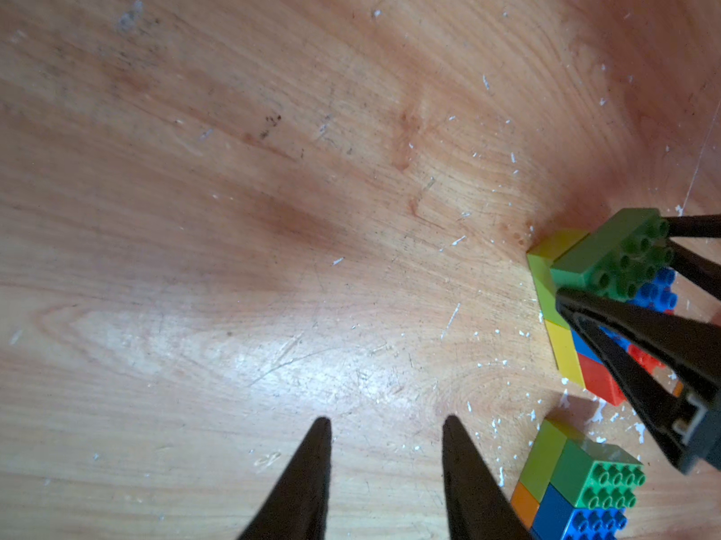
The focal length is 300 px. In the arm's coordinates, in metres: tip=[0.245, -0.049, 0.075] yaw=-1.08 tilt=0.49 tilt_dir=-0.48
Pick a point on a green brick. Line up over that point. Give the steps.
Green brick: at (617, 259)
Where the gripper would land: (336, 348)
Error right in the image ≈ 0.143 m
Error up in the image ≈ 0.037 m
Image right, in the arm's axes = (cos(yaw), sin(yaw)) = (cos(-1.08), sin(-1.08)) = (0.471, -0.882)
Image up, in the arm's axes = (-sin(yaw), cos(yaw)) = (0.882, 0.471)
Move = error right × image right + error up × image up = 0.143 × (0.471, -0.882) + 0.037 × (0.882, 0.471) = (0.100, -0.109) m
Target = tip + move = (0.245, -0.049) + (0.100, -0.109) = (0.345, -0.158) m
Length of the move = √(0.100² + (-0.109)²) = 0.148 m
Lined up before moving (within 0.02 m)? 0.148 ≥ 0.02, so no
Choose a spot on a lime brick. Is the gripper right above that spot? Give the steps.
Lime brick: at (563, 240)
Where the gripper would land: (336, 348)
Error right in the image ≈ 0.138 m
Error up in the image ≈ 0.043 m
Image right, in the arm's axes = (cos(yaw), sin(yaw)) = (cos(-1.08), sin(-1.08)) = (0.471, -0.882)
Image up, in the arm's axes = (-sin(yaw), cos(yaw)) = (0.882, 0.471)
Move = error right × image right + error up × image up = 0.138 × (0.471, -0.882) + 0.043 × (0.882, 0.471) = (0.103, -0.101) m
Target = tip + move = (0.245, -0.049) + (0.103, -0.101) = (0.348, -0.150) m
Length of the move = √(0.103² + (-0.101)²) = 0.144 m
Lined up (within 0.02 m)? 0.144 ≥ 0.02, so no
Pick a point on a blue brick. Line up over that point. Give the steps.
Blue brick: at (563, 522)
Where the gripper would land: (336, 348)
Error right in the image ≈ 0.134 m
Error up in the image ≈ -0.124 m
Image right, in the arm's axes = (cos(yaw), sin(yaw)) = (cos(-1.08), sin(-1.08)) = (0.471, -0.882)
Image up, in the arm's axes = (-sin(yaw), cos(yaw)) = (0.882, 0.471)
Move = error right × image right + error up × image up = 0.134 × (0.471, -0.882) + (-0.124) × (0.882, 0.471) = (-0.046, -0.177) m
Target = tip + move = (0.245, -0.049) + (-0.046, -0.177) = (0.199, -0.226) m
Length of the move = √((-0.046)² + (-0.177)²) = 0.183 m
Lined up before moving (within 0.02 m)? 0.183 ≥ 0.02, so no
